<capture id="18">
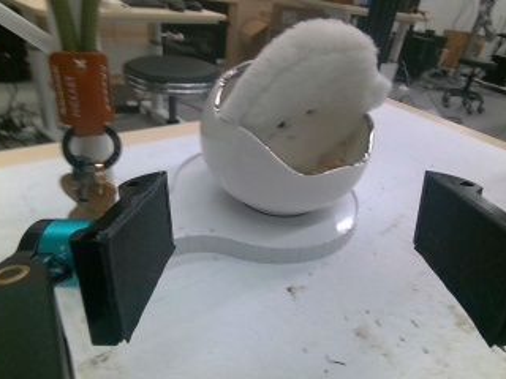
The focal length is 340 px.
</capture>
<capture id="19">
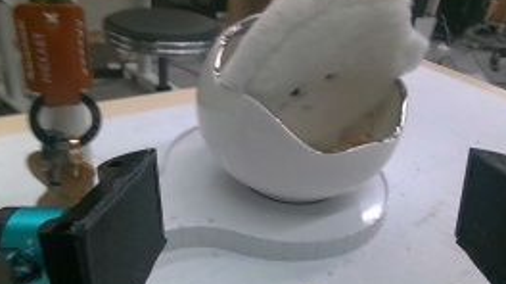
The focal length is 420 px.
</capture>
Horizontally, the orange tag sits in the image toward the left.
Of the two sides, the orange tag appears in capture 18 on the left.
